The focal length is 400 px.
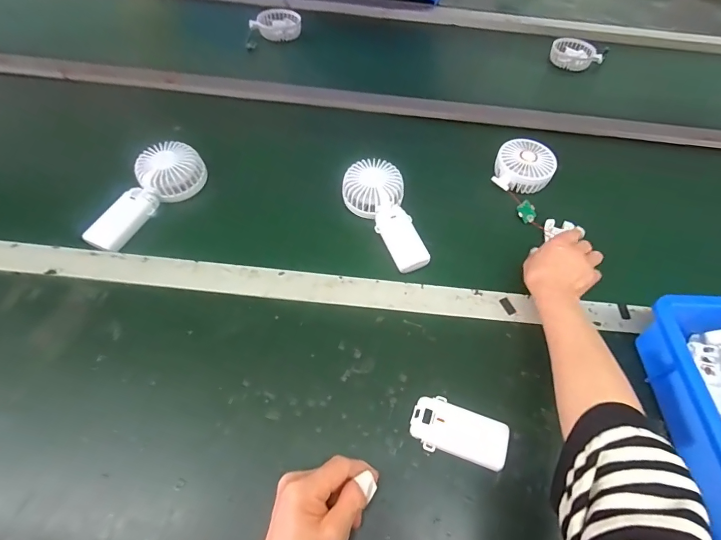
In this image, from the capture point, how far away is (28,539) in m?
0.366

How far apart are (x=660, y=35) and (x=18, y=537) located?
133.5cm

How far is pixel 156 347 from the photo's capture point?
45.3cm

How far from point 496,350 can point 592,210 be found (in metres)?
0.531

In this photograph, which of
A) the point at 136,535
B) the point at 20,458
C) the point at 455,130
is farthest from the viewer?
the point at 455,130

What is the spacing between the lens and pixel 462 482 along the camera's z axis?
373mm

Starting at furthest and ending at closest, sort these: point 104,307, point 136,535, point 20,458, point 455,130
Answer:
point 455,130
point 104,307
point 20,458
point 136,535

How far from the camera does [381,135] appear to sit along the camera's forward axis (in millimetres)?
793

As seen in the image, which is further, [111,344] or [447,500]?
[111,344]

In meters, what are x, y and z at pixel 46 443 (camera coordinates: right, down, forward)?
(-0.294, 0.163, 0.410)

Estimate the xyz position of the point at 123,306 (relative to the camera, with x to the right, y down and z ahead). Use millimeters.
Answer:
(-265, 41, 476)

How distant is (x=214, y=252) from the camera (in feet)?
2.605

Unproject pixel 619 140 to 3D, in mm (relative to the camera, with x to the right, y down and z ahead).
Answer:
(521, -260, 760)

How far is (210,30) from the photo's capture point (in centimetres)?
109.1

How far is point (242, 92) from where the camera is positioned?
2.412 ft

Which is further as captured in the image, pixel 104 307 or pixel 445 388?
pixel 104 307

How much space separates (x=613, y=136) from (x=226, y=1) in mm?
970

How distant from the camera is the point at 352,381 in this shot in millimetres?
428

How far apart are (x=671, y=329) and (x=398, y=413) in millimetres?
290

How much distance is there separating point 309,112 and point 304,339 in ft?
1.573

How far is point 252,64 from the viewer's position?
113.0 centimetres

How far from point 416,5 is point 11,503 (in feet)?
3.709

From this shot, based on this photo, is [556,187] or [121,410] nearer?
[121,410]
